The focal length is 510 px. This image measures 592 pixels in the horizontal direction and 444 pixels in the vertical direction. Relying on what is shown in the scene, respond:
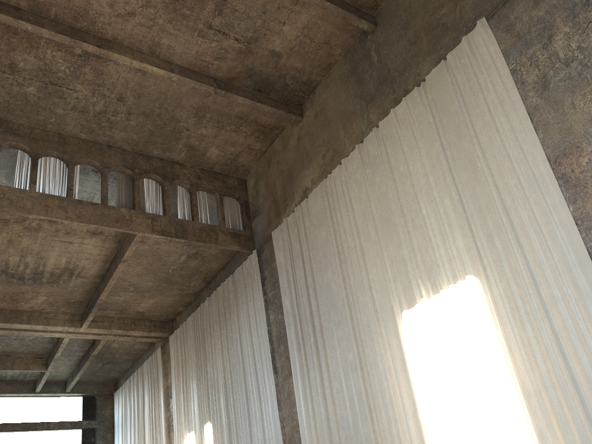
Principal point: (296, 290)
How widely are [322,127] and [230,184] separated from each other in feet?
14.1

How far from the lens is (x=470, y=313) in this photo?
28.2 feet

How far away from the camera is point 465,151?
9.05m

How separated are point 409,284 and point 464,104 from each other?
11.2ft

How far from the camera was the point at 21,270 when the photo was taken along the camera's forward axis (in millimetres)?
15863

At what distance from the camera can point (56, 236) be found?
14.5 metres

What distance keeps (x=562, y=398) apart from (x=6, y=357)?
73.8 feet

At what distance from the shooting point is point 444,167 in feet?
30.9

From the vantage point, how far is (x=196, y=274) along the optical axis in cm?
1787

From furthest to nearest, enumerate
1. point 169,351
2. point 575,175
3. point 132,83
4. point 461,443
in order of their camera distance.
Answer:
1. point 169,351
2. point 132,83
3. point 461,443
4. point 575,175

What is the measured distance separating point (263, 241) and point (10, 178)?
9988mm

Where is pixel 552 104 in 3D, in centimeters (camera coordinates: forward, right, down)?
(792, 400, -290)

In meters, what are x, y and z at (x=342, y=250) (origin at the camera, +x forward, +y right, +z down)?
(11.77, 1.08, -0.93)

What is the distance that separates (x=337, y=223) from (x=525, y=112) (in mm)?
4901

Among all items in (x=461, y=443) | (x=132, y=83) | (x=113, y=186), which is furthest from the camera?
(x=113, y=186)

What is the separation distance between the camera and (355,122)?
12.1m

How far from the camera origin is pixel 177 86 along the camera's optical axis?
13030 millimetres

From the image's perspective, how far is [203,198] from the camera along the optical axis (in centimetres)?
1602

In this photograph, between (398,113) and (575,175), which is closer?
(575,175)

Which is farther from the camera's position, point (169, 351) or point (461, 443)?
point (169, 351)

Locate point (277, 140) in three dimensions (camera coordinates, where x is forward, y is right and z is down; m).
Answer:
(15.38, -0.57, -4.56)

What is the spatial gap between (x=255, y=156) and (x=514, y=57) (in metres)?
8.90

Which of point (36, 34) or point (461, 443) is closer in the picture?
point (461, 443)
